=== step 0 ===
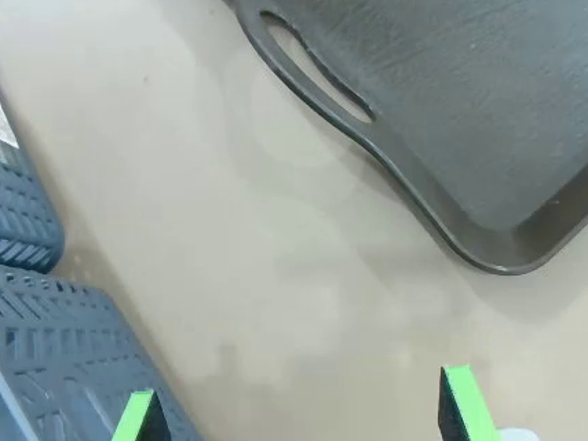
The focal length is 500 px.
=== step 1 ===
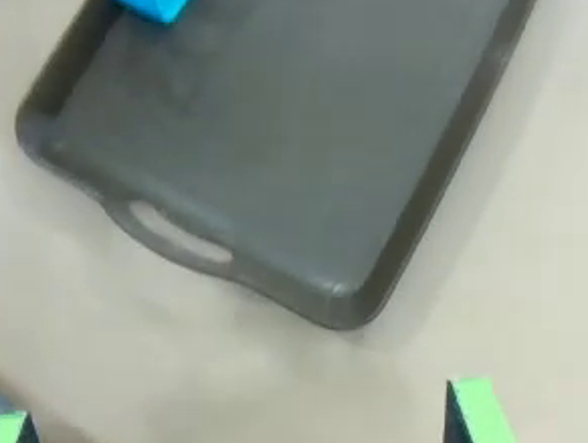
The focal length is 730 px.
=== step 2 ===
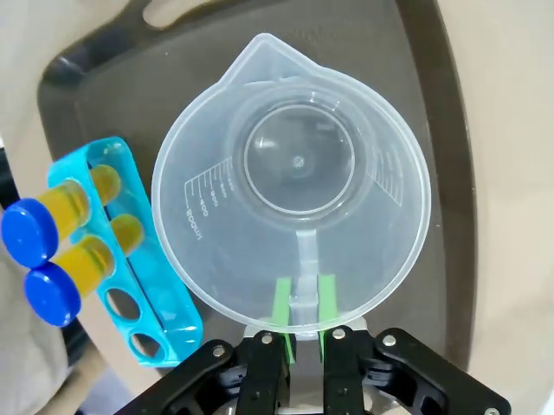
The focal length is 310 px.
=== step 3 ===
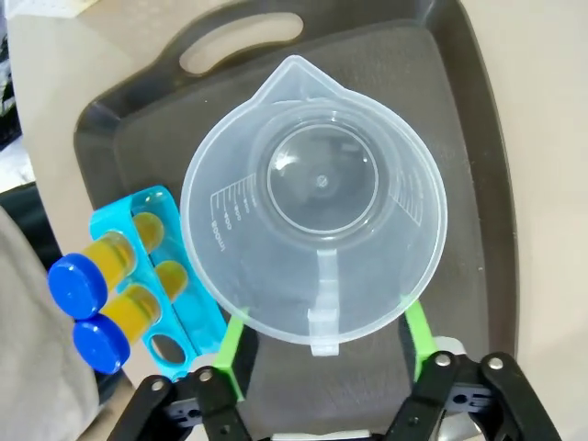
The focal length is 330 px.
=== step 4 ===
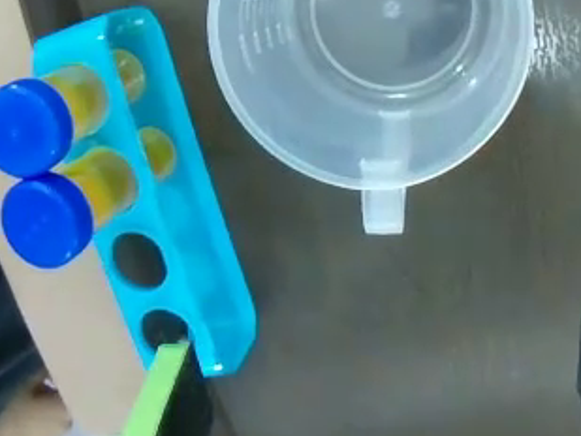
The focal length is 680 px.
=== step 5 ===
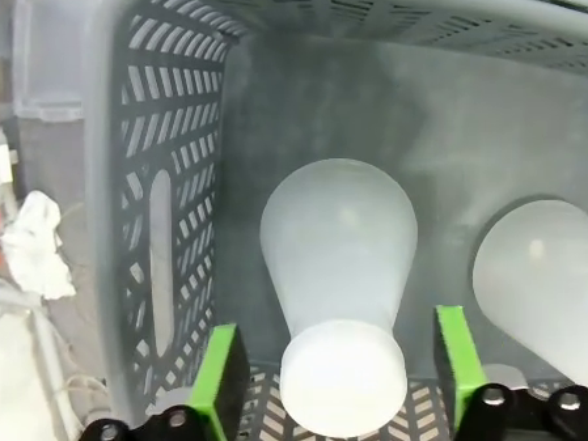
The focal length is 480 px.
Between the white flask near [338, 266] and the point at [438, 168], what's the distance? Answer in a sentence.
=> Taking depth into account, the white flask near [338, 266] and the point at [438, 168] are 10 centimeters apart.
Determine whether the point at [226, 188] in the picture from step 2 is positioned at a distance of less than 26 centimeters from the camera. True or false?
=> true
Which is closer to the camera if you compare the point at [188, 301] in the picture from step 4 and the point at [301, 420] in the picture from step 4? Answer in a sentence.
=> Of the point at [188, 301] in the picture from step 4 and the point at [301, 420] in the picture from step 4, the one in front from the camera's view is the point at [188, 301] in the picture from step 4.
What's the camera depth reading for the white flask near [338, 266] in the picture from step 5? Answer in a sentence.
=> The white flask near [338, 266] in the picture from step 5 lies at roughly 18 centimeters from the camera.
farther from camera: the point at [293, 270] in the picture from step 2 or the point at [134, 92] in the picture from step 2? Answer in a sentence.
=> When the point at [293, 270] in the picture from step 2 and the point at [134, 92] in the picture from step 2 are compared by camera distance, the farther is the point at [134, 92] in the picture from step 2.
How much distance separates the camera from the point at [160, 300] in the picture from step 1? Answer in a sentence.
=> The distance from the camera to the point at [160, 300] in the picture from step 1 is 49 centimeters.
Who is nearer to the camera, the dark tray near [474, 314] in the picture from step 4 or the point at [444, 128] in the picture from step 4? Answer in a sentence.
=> Between the dark tray near [474, 314] in the picture from step 4 and the point at [444, 128] in the picture from step 4, the one more in the foreground is the point at [444, 128] in the picture from step 4.
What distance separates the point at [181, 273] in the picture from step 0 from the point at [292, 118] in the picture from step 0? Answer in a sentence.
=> The actual distance between the point at [181, 273] in the picture from step 0 and the point at [292, 118] in the picture from step 0 is close to 10 centimeters.
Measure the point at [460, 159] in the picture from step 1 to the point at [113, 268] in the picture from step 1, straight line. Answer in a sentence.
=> The point at [460, 159] in the picture from step 1 and the point at [113, 268] in the picture from step 1 sit about 25 centimeters from each other.
